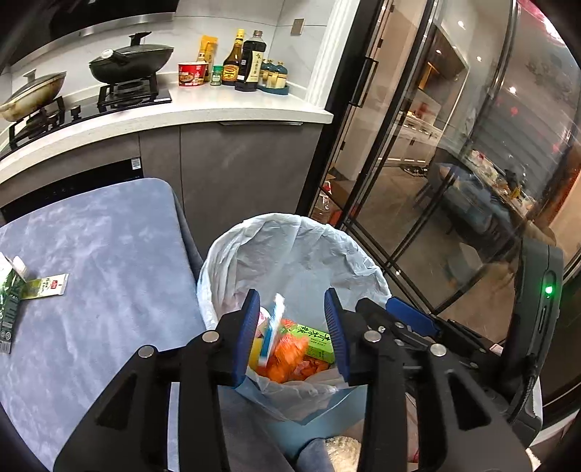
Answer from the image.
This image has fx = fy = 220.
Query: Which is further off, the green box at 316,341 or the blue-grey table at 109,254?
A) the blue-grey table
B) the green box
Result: B
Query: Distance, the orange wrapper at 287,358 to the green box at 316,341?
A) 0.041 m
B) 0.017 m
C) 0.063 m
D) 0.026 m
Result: C
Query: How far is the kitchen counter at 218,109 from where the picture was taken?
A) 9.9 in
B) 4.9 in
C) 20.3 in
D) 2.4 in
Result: C
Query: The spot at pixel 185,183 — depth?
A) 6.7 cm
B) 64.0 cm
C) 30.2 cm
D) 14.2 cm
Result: B
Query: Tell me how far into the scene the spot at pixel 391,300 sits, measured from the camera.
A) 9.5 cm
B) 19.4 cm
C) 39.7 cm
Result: B
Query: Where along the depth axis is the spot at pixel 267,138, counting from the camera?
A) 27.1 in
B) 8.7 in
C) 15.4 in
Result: A
